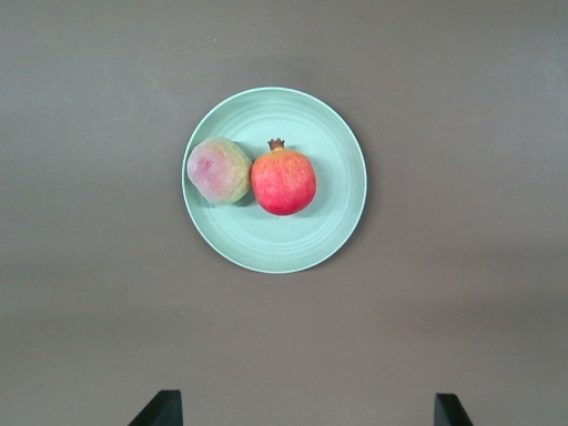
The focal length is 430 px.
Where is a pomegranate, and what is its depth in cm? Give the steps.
Position in the image: (284, 182)
Opposite edges: (258, 157), (309, 205)
Size in the image = sqrt((309 - 258)^2 + (205 - 157)^2) = 70 px
Actual size ≈ 7.9 cm
Distance from the camera = focal length * actual size / size in the image = 430 * 7.9 / 70 = 48.5 cm
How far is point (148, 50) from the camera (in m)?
0.521
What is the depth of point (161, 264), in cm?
57.5
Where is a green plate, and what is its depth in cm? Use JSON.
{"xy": [315, 227], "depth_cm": 55.2}
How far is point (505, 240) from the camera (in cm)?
55.9
